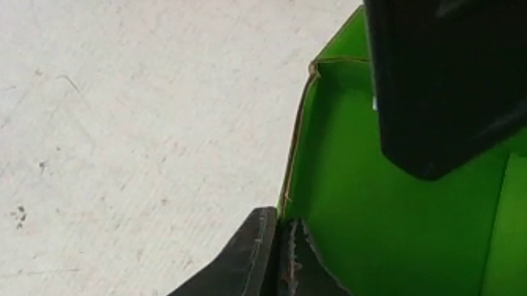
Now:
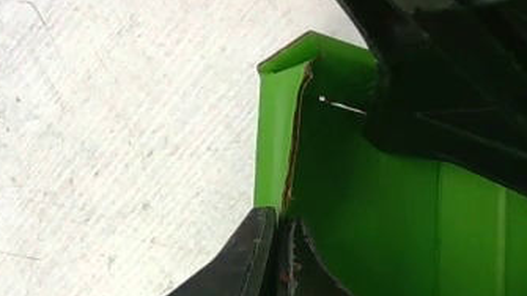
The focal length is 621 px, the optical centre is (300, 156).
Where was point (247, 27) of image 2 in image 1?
[230, 45]
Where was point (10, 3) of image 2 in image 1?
[49, 81]
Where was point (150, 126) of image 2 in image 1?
[162, 139]
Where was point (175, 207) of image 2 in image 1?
[188, 195]
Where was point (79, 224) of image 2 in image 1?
[111, 231]
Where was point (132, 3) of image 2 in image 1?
[141, 54]
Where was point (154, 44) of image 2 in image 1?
[160, 78]
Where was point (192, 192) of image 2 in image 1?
[201, 180]
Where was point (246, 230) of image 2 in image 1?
on the gripper
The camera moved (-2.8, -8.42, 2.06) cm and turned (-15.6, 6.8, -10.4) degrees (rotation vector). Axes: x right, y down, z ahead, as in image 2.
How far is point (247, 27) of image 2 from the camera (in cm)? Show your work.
In image 1: (230, 45)
Lens distortion: small
Corrected for the turn = (230, 45) rotated by (15.6, -6.8, 10.4) degrees = (184, -167)
Shift in y = -167 - 27 = -194 px
Pixels from centre = -167 - 156 = -323 px
Depth = (focal length * move down - pixels from centre * move ahead) / shift = (621 * (-8.42) - (-323) * 2.06) / (-194) = (-5228.82 - (-665.38)) / (-194) = -4563.44 / (-194) = 23.5 cm
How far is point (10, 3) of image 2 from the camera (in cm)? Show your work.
In image 1: (49, 81)
Lens distortion: small
Corrected for the turn = (49, 81) rotated by (15.6, -6.8, 10.4) degrees = (-31, -171)
Shift in y = -171 - 3 = -174 px
Pixels from centre = -171 - 156 = -327 px
Depth = (focal length * move down - pixels from centre * move ahead) / shift = (621 * (-8.42) - (-327) * 2.06) / (-174) = (-5228.82 - (-673.62)) / (-174) = -4555.2 / (-174) = 26.2 cm
